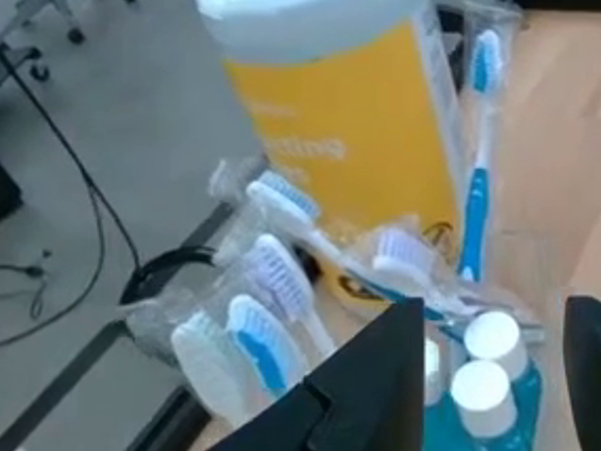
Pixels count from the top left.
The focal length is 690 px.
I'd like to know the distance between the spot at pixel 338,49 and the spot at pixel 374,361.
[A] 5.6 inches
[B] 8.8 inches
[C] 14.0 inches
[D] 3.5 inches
B
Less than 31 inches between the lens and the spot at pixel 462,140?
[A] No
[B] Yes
B
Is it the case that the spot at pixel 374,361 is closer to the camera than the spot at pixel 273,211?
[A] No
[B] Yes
B
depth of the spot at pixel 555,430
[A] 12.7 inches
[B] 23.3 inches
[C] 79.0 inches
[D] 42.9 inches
A
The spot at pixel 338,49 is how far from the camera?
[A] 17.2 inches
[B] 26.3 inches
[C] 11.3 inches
C
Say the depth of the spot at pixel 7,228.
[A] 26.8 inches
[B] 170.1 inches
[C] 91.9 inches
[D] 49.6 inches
C
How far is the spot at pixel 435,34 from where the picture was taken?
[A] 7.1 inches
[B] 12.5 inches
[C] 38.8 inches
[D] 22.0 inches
B
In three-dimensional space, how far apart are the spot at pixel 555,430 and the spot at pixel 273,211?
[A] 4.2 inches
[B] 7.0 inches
B
